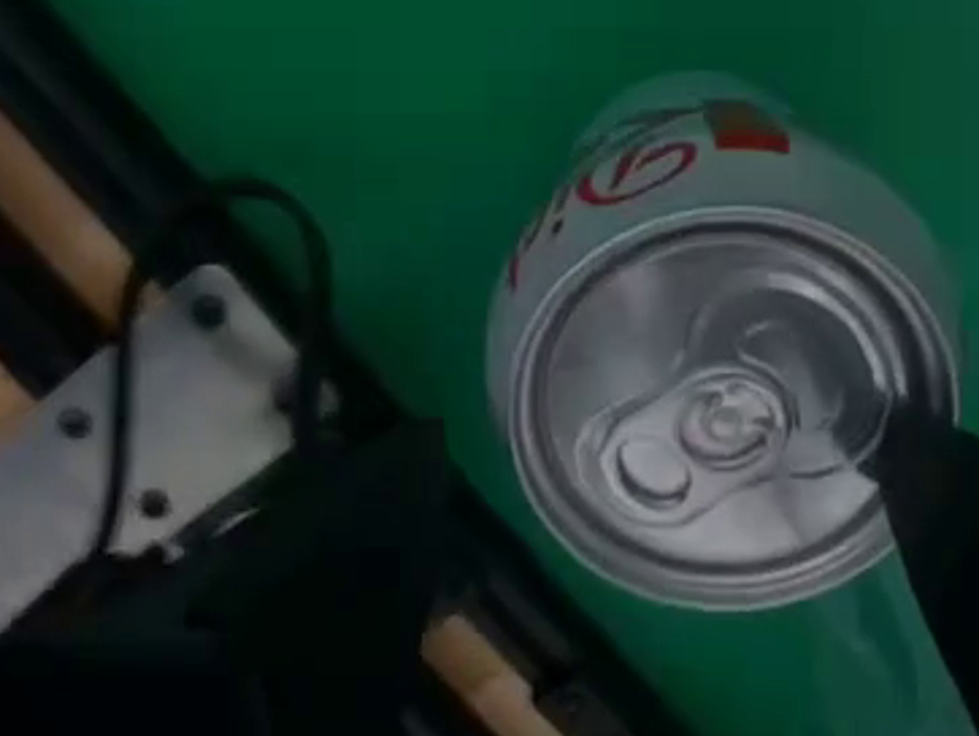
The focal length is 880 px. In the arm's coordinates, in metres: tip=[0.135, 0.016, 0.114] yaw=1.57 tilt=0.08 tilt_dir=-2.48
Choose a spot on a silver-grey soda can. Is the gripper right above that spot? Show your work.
Silver-grey soda can: pixel (723, 407)
Where the gripper would land: (660, 454)
Offset right in the picture ≈ 0.008 m
Offset up in the picture ≈ 0.007 m
Picture right, in the arm's axes = (cos(yaw), sin(yaw)) = (cos(1.57), sin(1.57)) = (0.001, 1.000)
Picture up, in the arm's axes = (-sin(yaw), cos(yaw)) = (-1.000, 0.001)
Move = offset right * picture right + offset up * picture up = 0.008 * (0.001, 1.000) + 0.007 * (-1.000, 0.001) = (-0.007, 0.008) m
Goal = tip + move = (0.135, 0.016) + (-0.007, 0.008) = (0.128, 0.024) m
Distance to move = sqrt((-0.007)^2 + 0.008^2) = 0.011 m
Lined up (within 0.02 m)? 0.011 < 0.02, so yes
